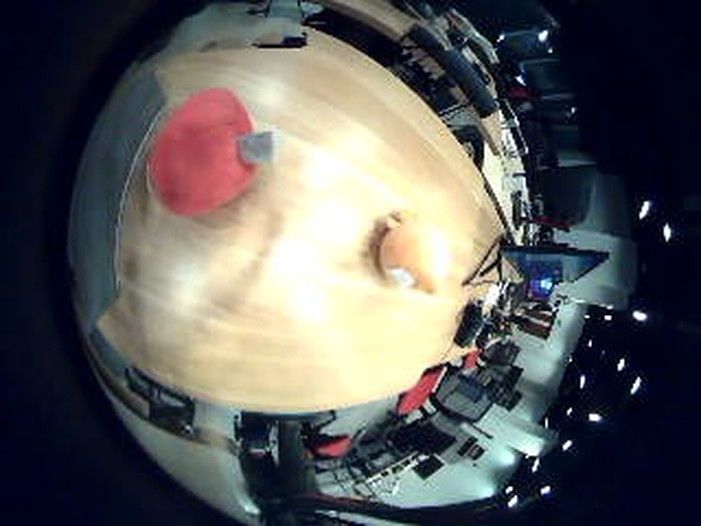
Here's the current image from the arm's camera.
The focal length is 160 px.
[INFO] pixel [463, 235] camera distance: 41.9 cm
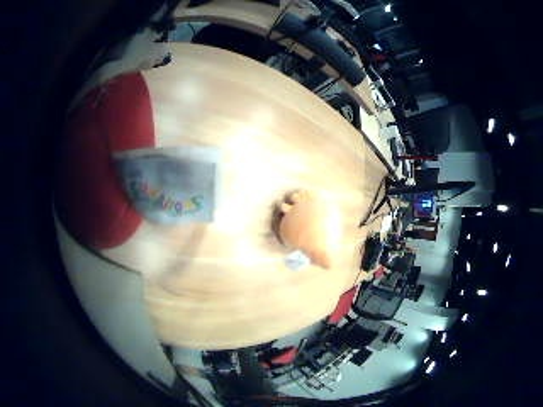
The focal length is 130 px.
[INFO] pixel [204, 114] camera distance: 17.5 cm
